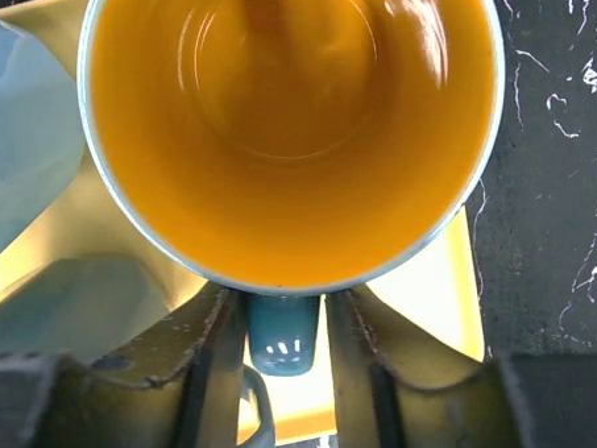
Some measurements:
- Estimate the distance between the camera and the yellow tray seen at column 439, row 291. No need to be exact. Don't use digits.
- two hundred forty-two millimetres
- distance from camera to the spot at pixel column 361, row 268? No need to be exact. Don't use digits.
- one hundred five millimetres
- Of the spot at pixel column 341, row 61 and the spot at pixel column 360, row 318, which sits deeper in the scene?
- the spot at pixel column 341, row 61
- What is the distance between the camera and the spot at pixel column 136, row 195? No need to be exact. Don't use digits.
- one hundred three millimetres
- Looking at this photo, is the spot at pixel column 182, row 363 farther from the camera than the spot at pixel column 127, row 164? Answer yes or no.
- no
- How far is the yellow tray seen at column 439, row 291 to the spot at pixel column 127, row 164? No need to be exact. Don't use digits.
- one hundred seventy-six millimetres
